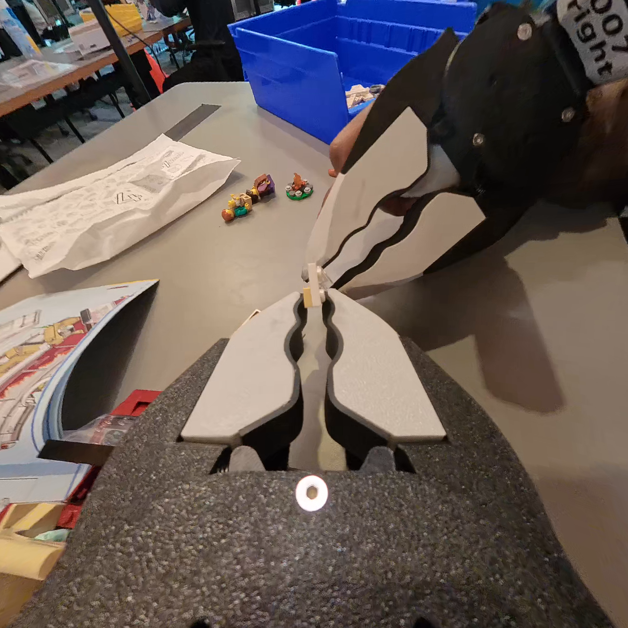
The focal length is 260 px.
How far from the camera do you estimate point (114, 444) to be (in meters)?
0.132

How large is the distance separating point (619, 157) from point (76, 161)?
0.676m

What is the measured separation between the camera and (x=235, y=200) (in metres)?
0.290

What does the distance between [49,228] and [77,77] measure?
1673mm

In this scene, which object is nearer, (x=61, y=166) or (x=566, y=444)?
(x=566, y=444)

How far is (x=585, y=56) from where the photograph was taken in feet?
0.358

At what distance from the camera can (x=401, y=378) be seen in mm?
79

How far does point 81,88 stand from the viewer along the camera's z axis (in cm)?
138.4

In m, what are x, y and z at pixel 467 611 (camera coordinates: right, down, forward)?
(0.022, 0.042, 0.037)

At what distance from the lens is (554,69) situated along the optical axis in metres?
0.115

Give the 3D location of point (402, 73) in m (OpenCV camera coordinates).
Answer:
(0.039, -0.106, 0.116)

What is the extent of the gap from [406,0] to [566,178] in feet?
1.249

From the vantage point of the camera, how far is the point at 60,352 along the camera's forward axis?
0.169 metres

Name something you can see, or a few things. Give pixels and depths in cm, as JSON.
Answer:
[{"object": "grey worktop", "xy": [210, 258], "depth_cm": 26.9}, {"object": "crumpled paper bag", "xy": [112, 200], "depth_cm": 33.6}, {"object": "tiny campfire model", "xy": [299, 188], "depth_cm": 30.9}, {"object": "blue bin", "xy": [292, 75], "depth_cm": 34.5}, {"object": "curled instruction booklet", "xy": [41, 340], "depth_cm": 18.1}]

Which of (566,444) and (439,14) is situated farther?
(439,14)

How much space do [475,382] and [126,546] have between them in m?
0.190

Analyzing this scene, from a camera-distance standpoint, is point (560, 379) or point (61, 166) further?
point (61, 166)

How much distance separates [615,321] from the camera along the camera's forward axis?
0.187m
